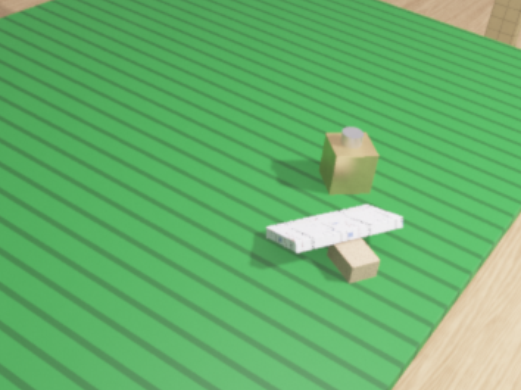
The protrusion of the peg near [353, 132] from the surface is 1.9 cm.
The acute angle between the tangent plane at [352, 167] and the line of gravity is 0 degrees.
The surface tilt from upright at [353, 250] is 90 degrees.
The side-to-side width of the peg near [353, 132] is 3.3 cm.
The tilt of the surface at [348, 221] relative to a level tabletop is 24 degrees.
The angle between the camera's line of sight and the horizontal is 36 degrees.
